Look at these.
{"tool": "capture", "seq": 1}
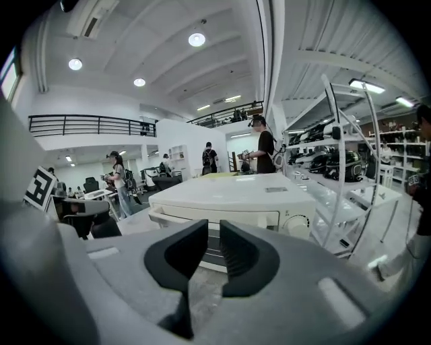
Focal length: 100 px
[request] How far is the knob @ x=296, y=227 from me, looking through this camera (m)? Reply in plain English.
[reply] The z-distance from the camera to the knob @ x=296, y=227 is 0.14 metres.
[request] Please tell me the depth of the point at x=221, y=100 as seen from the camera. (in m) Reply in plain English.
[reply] The distance between the lens and the point at x=221, y=100 is 6.33 metres.
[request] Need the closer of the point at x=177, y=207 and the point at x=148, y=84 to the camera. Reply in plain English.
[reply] Measured from the camera, the closer of the point at x=177, y=207 and the point at x=148, y=84 is the point at x=177, y=207.
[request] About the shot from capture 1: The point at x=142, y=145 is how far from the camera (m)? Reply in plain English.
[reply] The image puts the point at x=142, y=145 at a depth of 4.50 metres.
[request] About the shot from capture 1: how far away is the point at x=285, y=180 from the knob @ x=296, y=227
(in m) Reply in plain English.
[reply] The point at x=285, y=180 lies at a distance from the knob @ x=296, y=227 of about 0.15 metres.
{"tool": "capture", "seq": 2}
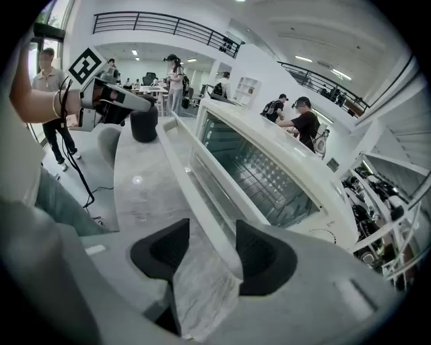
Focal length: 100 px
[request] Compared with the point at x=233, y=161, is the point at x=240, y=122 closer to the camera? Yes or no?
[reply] Yes.
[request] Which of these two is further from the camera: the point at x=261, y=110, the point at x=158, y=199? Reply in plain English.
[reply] Between the point at x=261, y=110 and the point at x=158, y=199, the object deeper in the scene is the point at x=261, y=110.
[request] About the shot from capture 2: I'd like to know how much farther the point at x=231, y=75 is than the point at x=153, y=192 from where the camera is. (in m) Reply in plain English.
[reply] Relative to the camera, the point at x=231, y=75 is deeper than the point at x=153, y=192 by 3.16 metres.
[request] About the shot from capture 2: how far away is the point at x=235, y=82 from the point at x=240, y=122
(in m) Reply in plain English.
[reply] Taking depth into account, the point at x=240, y=122 and the point at x=235, y=82 are 4.95 metres apart.
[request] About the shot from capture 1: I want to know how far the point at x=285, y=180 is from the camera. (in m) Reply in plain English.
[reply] The camera's distance to the point at x=285, y=180 comes out to 0.26 metres.
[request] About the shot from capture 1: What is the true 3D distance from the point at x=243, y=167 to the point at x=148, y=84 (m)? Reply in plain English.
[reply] The real-world distance between the point at x=243, y=167 and the point at x=148, y=84 is approximately 6.67 metres.
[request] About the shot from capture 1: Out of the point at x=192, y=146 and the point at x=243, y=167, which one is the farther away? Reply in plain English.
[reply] Between the point at x=192, y=146 and the point at x=243, y=167, the more distant from the lens is the point at x=243, y=167.
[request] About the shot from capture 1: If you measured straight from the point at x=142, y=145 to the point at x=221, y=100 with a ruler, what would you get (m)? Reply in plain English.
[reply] The Euclidean distance from the point at x=142, y=145 to the point at x=221, y=100 measures 5.81 metres.
